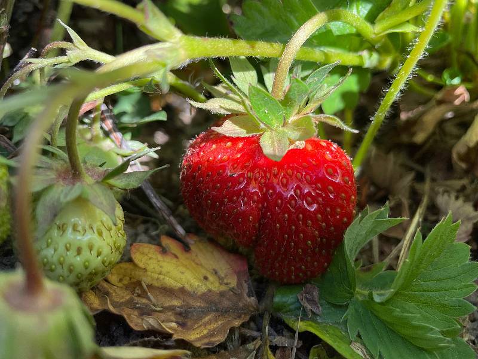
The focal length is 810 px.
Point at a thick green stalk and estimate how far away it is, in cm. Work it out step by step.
Position in the image: (33, 160)
Edges: (25, 291), (88, 75)
Apparent size = √((88 - 25)² + (291 - 75)²) = 225 px
Real size ≈ 3.3 cm
Depth = focal length · real size / apparent size = 810 · 3.3 / 225 = 11.9 cm
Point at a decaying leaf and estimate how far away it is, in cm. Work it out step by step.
Position in the image: (178, 291)
Edges: (85, 293), (256, 299)
Apparent size = √((256 - 85)² + (299 - 293)²) = 171 px
Real size ≈ 3.7 cm
Depth = focal length · real size / apparent size = 810 · 3.7 / 171 = 17.5 cm
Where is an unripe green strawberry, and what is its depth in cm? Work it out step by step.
Position in the image: (81, 244)
Edges: (50, 277), (119, 206)
Apparent size = √((119 - 50)² + (277 - 206)²) = 99 px
Real size ≈ 1.9 cm
Depth = focal length · real size / apparent size = 810 · 1.9 / 99 = 15.5 cm
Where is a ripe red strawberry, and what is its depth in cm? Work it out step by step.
Position in the image: (272, 176)
Edges: (236, 60), (304, 280)
Apparent size = √((304 - 236)² + (280 - 60)²) = 230 px
Real size ≈ 4.9 cm
Depth = focal length · real size / apparent size = 810 · 4.9 / 230 = 17.3 cm
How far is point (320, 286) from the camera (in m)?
0.18
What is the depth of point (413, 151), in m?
0.23
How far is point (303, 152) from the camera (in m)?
0.17
